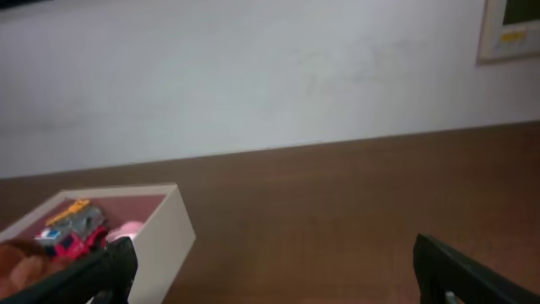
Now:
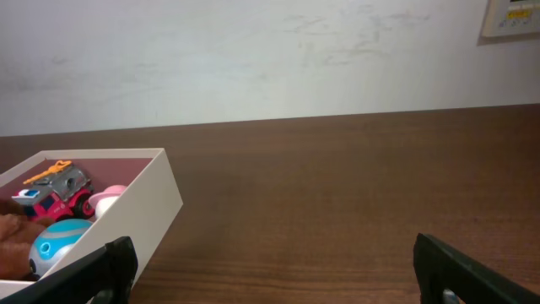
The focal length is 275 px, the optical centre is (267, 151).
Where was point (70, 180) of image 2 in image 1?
[88, 219]
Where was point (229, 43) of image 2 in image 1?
[236, 78]
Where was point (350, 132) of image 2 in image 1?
[357, 157]
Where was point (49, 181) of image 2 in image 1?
[69, 222]
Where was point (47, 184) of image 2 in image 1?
[67, 224]
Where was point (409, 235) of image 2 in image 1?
hidden
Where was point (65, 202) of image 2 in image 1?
[83, 241]
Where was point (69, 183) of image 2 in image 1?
[88, 222]
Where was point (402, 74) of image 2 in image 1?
[404, 98]
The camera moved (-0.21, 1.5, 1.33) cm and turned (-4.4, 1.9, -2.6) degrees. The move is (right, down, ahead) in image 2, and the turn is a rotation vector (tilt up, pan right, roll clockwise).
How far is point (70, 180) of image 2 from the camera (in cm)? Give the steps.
Match in image 1: (88, 219)
Lens distortion: small
With the camera's turn undone = (88, 219) rotated by (4.4, -1.9, 2.6) degrees = (75, 190)
Shift in y = 190 − 180 = 10 px
Pixels from centre = 190 − 151 = 39 px
Depth = (focal length × move down − pixels from centre × move ahead) ÷ shift = (275 × 1.5 − 39 × 1.33) ÷ 10 = (412.5 − 51.87) ÷ 10 = 360.63 ÷ 10 = 36.1 cm
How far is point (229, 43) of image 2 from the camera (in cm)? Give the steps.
Match in image 1: (236, 78)
Lens distortion: small
With the camera's turn undone = (236, 78) rotated by (4.4, -1.9, 2.6) degrees = (230, 53)
Shift in y = 53 − 43 = 10 px
Pixels from centre = 53 − 151 = -98 px
Depth = (focal length × move down − pixels from centre × move ahead) ÷ shift = (275 × 1.5 − (-98) × 1.33) ÷ 10 = (412.5 − (-130.34)) ÷ 10 = 542.84 ÷ 10 = 54.3 cm
